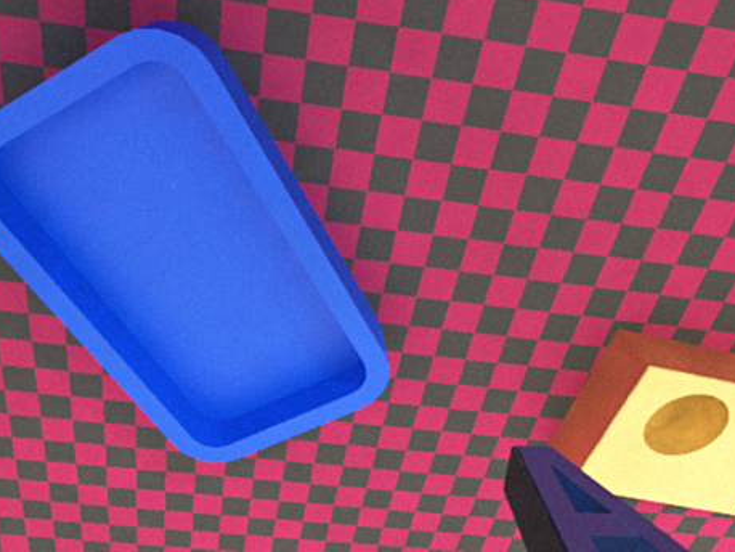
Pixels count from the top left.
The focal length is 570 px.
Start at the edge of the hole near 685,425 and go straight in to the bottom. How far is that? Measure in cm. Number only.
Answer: 1.4
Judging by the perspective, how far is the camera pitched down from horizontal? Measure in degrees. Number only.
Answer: 60
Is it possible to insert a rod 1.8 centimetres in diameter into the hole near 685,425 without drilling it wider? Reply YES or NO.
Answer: YES
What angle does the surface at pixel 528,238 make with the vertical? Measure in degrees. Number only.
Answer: 90
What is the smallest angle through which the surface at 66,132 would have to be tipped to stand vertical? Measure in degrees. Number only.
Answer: 90
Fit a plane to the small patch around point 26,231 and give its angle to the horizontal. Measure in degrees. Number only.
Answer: 90
